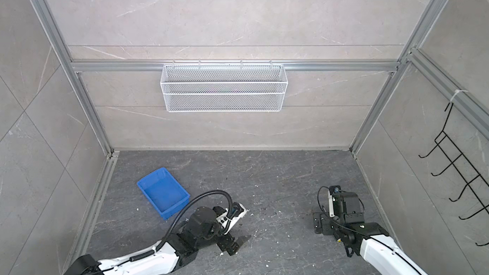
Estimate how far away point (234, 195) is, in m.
1.072
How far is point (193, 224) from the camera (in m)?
0.642
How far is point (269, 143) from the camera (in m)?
1.258
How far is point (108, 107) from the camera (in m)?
1.094
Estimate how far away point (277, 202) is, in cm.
105.3
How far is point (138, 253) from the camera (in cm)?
54.0
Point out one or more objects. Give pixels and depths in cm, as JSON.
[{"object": "blue plastic bin", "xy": [169, 197], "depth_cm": 107.6}]
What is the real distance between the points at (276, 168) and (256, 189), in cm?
15.7
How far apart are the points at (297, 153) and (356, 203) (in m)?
0.590
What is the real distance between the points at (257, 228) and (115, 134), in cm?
77.9
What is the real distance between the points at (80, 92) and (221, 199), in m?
0.688
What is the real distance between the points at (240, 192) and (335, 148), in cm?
56.4
